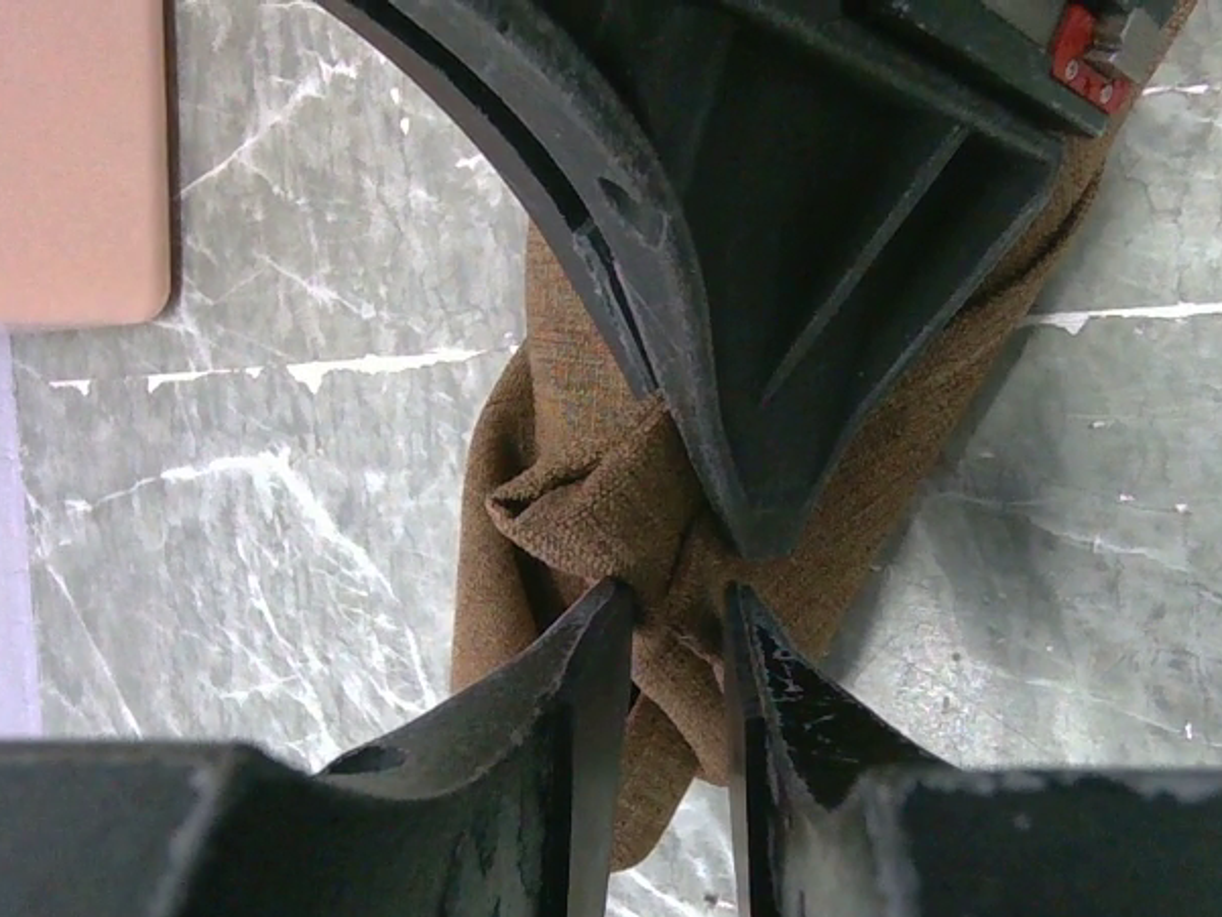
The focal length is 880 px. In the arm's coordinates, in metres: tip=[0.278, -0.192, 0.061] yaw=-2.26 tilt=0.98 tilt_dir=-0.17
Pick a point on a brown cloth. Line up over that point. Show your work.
Brown cloth: at (584, 507)
Going straight down, the gripper lands at: (675, 596)
Offset right in the image ≈ -0.003 m
Offset up in the image ≈ 0.017 m
Image right, in the arm's axes = (cos(yaw), sin(yaw)) = (cos(-2.26), sin(-2.26)) = (-0.636, -0.772)
Image up, in the arm's axes = (-sin(yaw), cos(yaw)) = (0.772, -0.636)
Move = offset right × image right + offset up × image up = -0.003 × (-0.636, -0.772) + 0.017 × (0.772, -0.636) = (0.015, -0.008) m
Goal = tip + move = (0.278, -0.192) + (0.015, -0.008) = (0.293, -0.200) m
Distance to move = √(0.015² + (-0.008)²) = 0.017 m
Lined up before moving (within 0.02 m)? 0.017 < 0.02, so yes
